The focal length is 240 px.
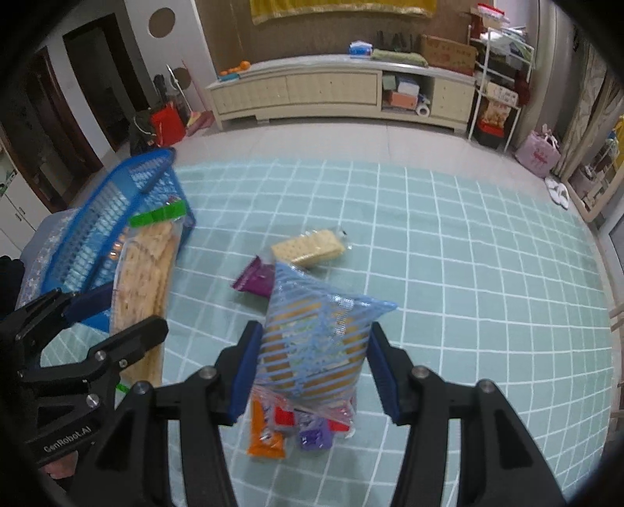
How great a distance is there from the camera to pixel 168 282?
0.390ft

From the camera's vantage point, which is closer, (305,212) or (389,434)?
(389,434)

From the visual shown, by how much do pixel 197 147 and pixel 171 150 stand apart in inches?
57.72

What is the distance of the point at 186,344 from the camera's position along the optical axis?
0.800ft

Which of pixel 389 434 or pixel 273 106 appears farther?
pixel 273 106

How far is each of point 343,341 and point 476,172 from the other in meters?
1.322

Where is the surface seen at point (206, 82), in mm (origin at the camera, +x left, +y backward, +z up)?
(872, -1369, 1487)

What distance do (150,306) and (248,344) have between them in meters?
0.071

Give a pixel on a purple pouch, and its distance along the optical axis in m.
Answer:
(256,279), 0.266 m

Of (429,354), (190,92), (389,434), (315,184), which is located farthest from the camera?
(190,92)

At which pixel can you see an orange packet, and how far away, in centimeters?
[265,436], 16.3 centimeters

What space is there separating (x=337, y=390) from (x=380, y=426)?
5.54 inches

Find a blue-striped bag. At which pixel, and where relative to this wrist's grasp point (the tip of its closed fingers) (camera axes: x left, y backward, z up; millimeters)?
(312, 335), offset (2, 33, 8)

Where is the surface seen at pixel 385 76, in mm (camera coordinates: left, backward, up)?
(-415, -1012, 1093)

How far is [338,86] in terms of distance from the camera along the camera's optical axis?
3.625 feet

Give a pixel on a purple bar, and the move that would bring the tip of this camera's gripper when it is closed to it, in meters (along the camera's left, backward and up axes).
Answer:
(316, 434), offset (-0.001, -0.034, -0.105)

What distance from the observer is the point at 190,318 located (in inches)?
10.28

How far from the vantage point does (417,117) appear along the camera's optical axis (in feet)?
3.815

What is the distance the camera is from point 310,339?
0.314 feet

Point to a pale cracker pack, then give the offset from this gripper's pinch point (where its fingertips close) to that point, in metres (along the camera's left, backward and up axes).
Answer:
[307, 245], offset (0.007, -0.144, 0.059)

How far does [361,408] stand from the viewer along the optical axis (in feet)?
0.632

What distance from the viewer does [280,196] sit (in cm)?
34.8
